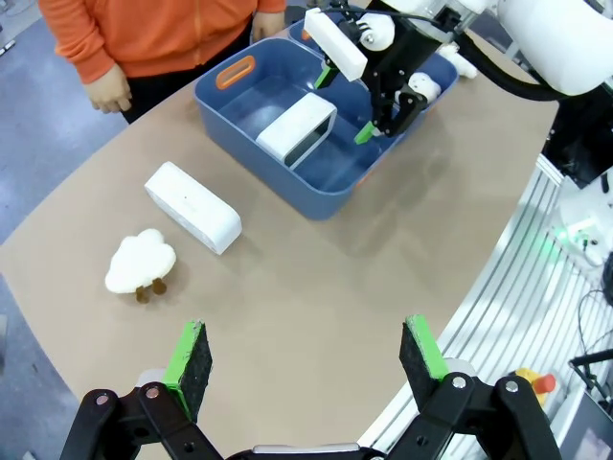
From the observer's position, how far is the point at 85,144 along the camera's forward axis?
1499mm

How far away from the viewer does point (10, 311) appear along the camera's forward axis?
3.606 feet

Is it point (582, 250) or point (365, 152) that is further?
point (582, 250)

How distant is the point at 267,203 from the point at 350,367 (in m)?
0.259

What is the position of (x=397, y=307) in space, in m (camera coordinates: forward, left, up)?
(0.474, -0.130, -0.102)

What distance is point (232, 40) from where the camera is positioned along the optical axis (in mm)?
663

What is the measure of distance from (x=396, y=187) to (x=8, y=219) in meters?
1.815

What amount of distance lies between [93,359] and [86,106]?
1765 millimetres

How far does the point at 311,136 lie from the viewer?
1.592ft

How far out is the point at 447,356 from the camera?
598 millimetres

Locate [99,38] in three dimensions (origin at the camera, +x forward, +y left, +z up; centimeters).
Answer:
(44.9, 35.2, 33.4)

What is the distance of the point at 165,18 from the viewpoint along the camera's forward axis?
0.480 m

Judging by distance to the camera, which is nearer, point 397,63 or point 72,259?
point 397,63

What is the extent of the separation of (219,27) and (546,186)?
0.901 metres

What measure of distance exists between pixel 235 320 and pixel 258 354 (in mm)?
53

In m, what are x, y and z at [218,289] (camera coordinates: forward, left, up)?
(0.452, 0.117, -0.073)

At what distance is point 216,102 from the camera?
529mm

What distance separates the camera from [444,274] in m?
0.501

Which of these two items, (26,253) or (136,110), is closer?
(26,253)

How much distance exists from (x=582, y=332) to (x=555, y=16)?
2.580ft

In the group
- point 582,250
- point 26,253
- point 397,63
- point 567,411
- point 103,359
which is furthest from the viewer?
point 582,250

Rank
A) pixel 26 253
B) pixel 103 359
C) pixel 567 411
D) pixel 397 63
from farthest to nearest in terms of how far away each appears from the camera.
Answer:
pixel 567 411 → pixel 26 253 → pixel 103 359 → pixel 397 63

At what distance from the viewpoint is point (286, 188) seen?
472mm
